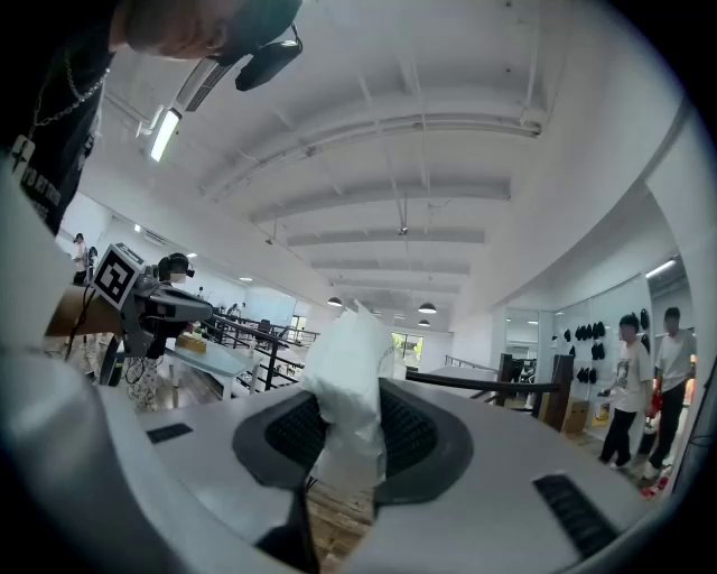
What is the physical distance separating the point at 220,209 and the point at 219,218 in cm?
42.0

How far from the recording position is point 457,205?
2633 millimetres

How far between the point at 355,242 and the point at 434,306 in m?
2.776

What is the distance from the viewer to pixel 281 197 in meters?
3.110

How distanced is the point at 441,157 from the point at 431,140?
0.987 feet

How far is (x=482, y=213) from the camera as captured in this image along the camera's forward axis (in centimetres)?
261.9

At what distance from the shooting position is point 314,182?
2.670 metres

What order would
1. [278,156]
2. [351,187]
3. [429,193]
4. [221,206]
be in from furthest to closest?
[221,206]
[351,187]
[429,193]
[278,156]

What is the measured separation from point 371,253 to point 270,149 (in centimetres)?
372.4

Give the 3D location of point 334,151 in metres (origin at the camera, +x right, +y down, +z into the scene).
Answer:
(-0.360, -2.011, 2.048)

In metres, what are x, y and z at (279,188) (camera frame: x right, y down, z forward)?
(-1.564, -1.990, 2.858)

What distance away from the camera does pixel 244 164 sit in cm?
204.4

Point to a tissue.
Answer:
(347,371)

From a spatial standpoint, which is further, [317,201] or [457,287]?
[457,287]

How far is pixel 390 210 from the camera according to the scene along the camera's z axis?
3165mm

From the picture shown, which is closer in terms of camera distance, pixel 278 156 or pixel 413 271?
pixel 278 156

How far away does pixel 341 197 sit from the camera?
9.529 ft

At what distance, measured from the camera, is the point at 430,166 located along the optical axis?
2.027 m
